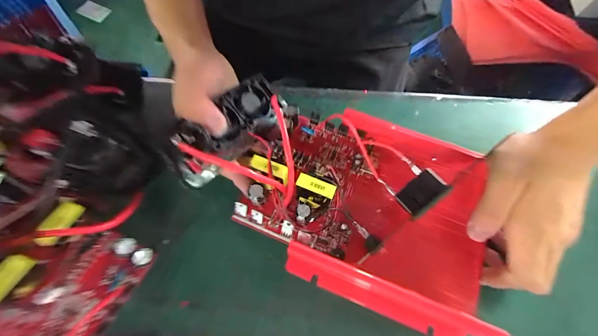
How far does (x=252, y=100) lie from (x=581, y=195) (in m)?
0.282

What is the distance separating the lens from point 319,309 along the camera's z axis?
0.879ft

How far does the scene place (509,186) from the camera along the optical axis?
0.223 m

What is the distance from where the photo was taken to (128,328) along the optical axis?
0.240m

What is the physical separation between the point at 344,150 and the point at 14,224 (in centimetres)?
27.6

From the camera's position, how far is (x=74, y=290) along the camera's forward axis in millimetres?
230

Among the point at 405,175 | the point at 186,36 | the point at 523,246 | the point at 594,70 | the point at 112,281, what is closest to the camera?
the point at 523,246

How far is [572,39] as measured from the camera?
0.804m

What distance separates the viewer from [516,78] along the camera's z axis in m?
0.875

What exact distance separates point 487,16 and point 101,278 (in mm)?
1139

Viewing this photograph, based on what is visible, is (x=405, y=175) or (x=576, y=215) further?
(x=405, y=175)

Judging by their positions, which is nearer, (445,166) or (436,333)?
(436,333)

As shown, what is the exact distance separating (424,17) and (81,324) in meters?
0.519

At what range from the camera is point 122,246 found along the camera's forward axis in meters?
0.242

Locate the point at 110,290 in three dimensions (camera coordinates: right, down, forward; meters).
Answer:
(-0.161, 0.104, 0.242)

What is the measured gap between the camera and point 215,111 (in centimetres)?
23.5

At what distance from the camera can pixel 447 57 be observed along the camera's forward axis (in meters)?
0.940

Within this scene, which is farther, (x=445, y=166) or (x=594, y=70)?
(x=594, y=70)

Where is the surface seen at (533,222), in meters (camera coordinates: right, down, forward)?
(0.175, 0.041, 0.216)

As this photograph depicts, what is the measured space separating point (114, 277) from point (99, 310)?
26 millimetres

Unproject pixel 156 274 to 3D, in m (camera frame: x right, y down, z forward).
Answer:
(-0.132, 0.099, 0.263)

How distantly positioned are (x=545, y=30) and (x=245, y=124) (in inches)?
40.22

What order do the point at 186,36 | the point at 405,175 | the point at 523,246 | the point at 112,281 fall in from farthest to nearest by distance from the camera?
the point at 405,175
the point at 186,36
the point at 112,281
the point at 523,246
